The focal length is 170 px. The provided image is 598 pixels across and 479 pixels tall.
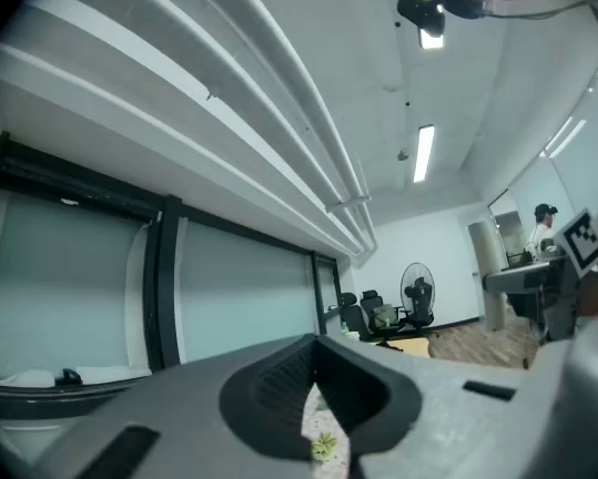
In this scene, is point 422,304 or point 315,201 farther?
point 422,304

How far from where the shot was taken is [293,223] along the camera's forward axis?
1312 millimetres

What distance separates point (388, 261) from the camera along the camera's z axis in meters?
3.209

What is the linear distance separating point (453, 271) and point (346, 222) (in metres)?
2.656

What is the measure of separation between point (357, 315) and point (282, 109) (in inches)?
102.27

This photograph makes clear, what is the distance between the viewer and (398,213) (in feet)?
11.131

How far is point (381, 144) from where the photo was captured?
2.208 metres

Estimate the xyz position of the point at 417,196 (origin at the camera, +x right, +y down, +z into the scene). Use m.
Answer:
(2.695, -1.036, 3.250)

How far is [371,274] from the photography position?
10.866 feet

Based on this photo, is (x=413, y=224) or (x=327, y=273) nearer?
(x=327, y=273)

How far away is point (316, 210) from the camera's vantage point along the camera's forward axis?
157.6 centimetres

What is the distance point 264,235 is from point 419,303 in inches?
96.51

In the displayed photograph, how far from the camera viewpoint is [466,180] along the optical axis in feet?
8.778

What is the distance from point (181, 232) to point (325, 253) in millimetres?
1856

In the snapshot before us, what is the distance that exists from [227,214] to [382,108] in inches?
85.09

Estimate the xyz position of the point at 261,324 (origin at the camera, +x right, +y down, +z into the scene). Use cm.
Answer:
(-29.6, 63.7, 116.9)

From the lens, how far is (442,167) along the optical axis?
8.484ft

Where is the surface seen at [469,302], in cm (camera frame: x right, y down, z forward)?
(324.7, 116.4, 210.9)

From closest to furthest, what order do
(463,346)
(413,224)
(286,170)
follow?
(286,170) → (463,346) → (413,224)

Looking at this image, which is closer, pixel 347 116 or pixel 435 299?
pixel 347 116

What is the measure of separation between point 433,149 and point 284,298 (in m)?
3.325

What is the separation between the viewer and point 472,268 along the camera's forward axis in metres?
2.248

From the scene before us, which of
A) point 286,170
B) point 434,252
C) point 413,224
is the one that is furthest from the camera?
point 413,224
